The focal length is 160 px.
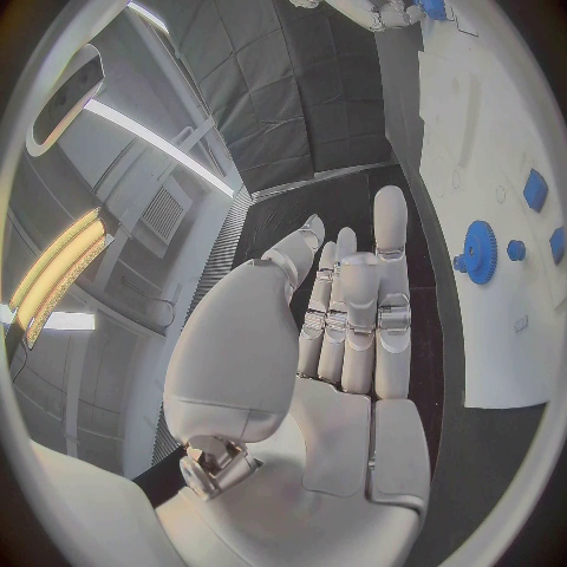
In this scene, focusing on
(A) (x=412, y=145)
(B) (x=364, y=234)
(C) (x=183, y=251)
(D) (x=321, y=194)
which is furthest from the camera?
(C) (x=183, y=251)

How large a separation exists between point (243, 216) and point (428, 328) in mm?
1682

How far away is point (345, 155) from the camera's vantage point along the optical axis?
111.4cm

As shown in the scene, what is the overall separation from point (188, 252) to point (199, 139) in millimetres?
1340

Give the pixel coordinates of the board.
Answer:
(473, 177)

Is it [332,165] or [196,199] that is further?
[196,199]

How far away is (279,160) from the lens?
3.888ft

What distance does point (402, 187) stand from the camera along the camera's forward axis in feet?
2.984

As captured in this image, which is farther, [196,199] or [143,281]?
[196,199]

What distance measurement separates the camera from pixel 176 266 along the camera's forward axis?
1.618 m

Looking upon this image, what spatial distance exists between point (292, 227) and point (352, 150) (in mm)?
735

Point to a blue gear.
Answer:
(481,251)

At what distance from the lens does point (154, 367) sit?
1232 mm

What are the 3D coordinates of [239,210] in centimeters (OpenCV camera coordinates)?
(-52.5, -67.3, 169.5)

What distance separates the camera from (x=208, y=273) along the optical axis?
150.2 cm

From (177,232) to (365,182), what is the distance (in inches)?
81.43

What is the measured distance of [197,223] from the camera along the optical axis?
1822 millimetres

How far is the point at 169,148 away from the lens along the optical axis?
1029mm

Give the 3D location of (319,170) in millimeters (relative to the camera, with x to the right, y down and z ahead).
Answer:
(300, -815, 1270)
